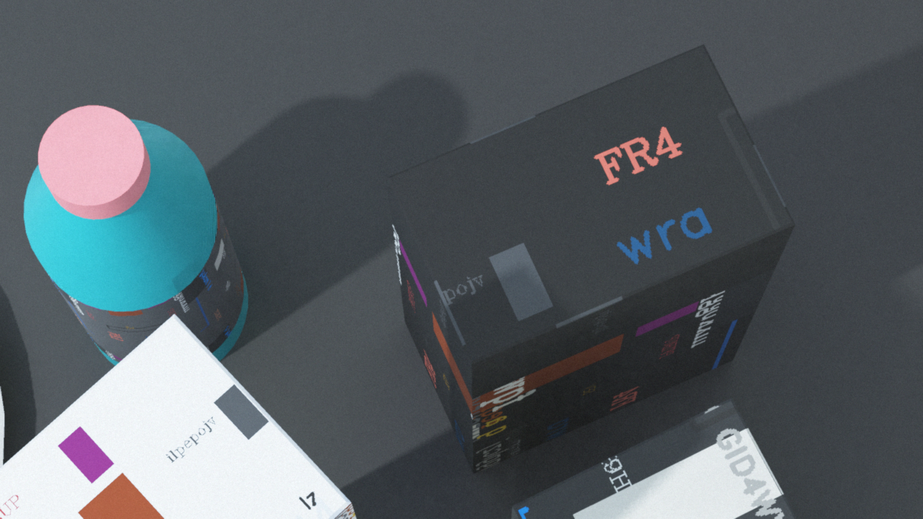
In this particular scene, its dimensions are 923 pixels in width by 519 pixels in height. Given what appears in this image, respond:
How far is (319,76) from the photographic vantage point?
814mm

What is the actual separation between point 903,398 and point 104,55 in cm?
31.1

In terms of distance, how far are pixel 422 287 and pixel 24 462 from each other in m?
0.198

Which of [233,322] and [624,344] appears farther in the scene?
[233,322]

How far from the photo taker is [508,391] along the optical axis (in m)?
0.670

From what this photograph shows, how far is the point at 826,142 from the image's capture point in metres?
0.806

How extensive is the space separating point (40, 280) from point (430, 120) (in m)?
0.150

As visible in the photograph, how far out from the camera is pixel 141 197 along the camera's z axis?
65.2 centimetres

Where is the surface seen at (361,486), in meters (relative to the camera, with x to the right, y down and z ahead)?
(-0.034, 0.078, 0.772)

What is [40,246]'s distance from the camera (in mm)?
674

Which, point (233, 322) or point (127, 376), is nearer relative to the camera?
point (127, 376)

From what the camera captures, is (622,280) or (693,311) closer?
(622,280)

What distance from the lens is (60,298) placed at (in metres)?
0.792

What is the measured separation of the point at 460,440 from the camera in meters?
0.765

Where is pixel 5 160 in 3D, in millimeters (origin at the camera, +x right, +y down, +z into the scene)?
(-164, -36, 806)

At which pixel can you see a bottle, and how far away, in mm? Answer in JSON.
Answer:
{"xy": [133, 233], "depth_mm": 657}

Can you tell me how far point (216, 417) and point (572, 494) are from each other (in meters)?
0.148

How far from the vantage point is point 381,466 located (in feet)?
2.539
